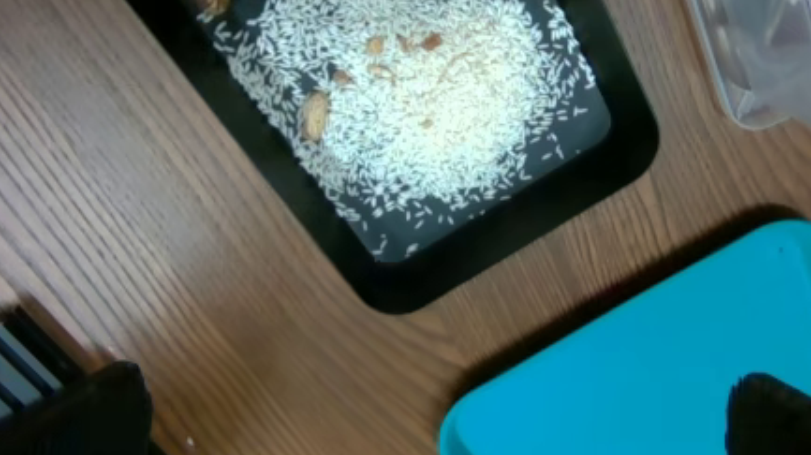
Q1. Shift needed to aim at the teal tray at <587, 435>, excluding any forward motion?
A1. right: 0.107 metres / down: 0.296 metres

Q2. does the gripper need to shift left to line up with the black tray at <396, 289>
Answer yes or no.
A2. yes

Q3. Would moving the gripper 0.5 metres in its pointing direction leave it still before the black tray at <396, 289>? Answer yes or no.
A3. no

Q4. Along the approach axis only, how far from the fingertips to the teal tray at <587, 435>?
A4. roughly 0.252 metres

